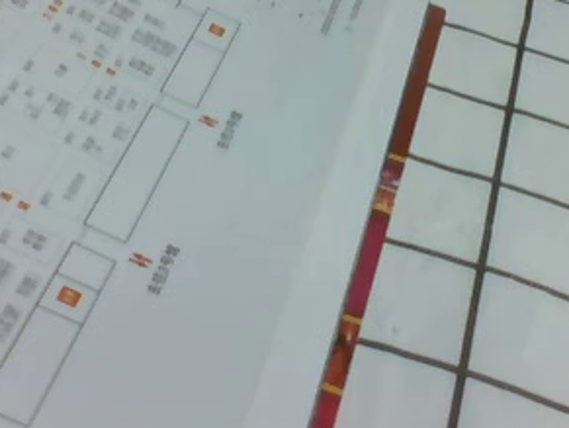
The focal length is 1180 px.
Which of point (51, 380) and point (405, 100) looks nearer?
point (51, 380)

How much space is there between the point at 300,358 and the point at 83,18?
0.140 meters

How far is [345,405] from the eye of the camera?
29.7 centimetres

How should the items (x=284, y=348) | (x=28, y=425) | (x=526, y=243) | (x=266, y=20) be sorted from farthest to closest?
(x=266, y=20) > (x=526, y=243) > (x=284, y=348) > (x=28, y=425)

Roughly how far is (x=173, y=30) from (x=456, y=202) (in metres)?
0.104

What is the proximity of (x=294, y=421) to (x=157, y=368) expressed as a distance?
34mm

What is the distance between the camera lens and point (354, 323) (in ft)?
1.037

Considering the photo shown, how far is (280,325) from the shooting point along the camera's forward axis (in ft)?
0.972

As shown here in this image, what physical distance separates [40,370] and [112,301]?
26mm

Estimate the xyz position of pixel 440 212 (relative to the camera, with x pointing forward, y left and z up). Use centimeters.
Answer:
(35.4, -4.7, 0.1)

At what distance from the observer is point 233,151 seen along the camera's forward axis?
0.338 metres

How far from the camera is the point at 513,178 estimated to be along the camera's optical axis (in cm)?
37.3

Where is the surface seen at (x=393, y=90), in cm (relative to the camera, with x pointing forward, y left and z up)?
(37.4, -3.5, 3.9)

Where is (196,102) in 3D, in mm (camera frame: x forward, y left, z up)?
(350, 26, 33)

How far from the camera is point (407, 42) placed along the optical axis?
39.7 centimetres

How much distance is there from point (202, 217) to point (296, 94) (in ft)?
0.211

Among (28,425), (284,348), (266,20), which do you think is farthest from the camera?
(266,20)

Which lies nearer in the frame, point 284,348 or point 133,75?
point 284,348

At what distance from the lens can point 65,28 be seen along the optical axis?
36.3 centimetres

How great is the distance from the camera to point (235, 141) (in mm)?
341

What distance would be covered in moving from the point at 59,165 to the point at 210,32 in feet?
0.264

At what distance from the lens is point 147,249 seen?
0.306 metres

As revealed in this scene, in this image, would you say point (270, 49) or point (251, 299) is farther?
point (270, 49)
